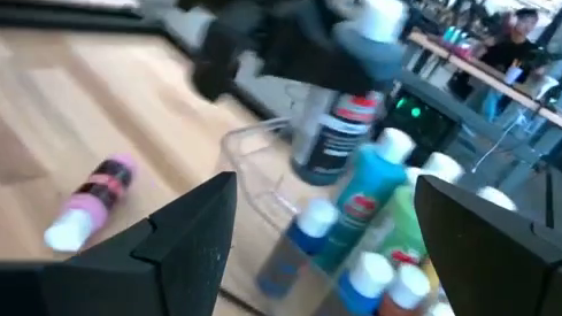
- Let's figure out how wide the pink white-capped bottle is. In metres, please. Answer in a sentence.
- The pink white-capped bottle is roughly 0.031 meters across.
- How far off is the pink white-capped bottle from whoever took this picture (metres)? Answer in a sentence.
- As far as I can tell, the pink white-capped bottle is 0.291 meters from the camera.
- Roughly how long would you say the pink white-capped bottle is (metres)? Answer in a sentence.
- The real-world length of the pink white-capped bottle comes to approximately 0.102 meters.
